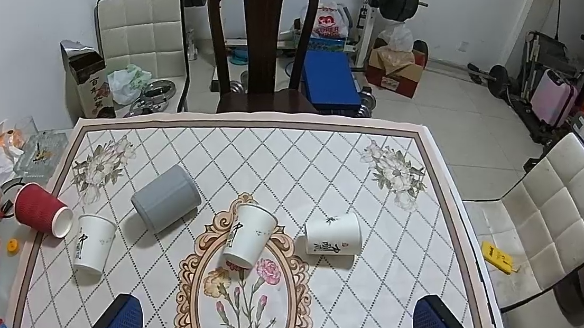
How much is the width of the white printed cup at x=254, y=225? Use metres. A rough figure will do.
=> Roughly 0.06 metres
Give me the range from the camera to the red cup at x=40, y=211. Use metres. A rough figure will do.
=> Roughly 0.49 metres
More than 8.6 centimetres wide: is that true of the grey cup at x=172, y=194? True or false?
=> True
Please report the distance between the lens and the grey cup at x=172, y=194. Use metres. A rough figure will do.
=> Roughly 0.53 metres
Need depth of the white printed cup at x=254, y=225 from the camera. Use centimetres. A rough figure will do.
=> Roughly 52 centimetres
